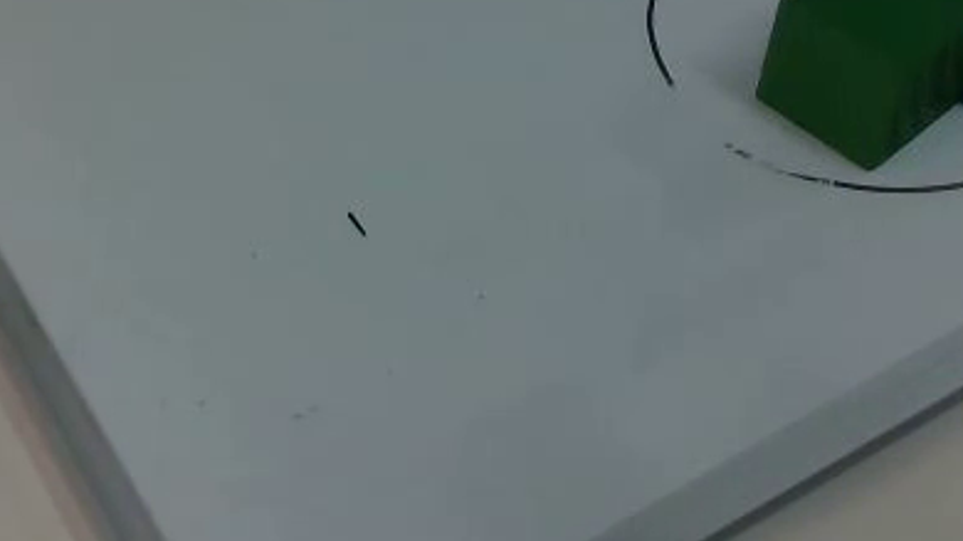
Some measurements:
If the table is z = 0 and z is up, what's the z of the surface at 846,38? Its height is 0.047 metres.
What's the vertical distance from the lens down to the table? It's 0.382 metres up.
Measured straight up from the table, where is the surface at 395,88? It's 0.000 metres up.
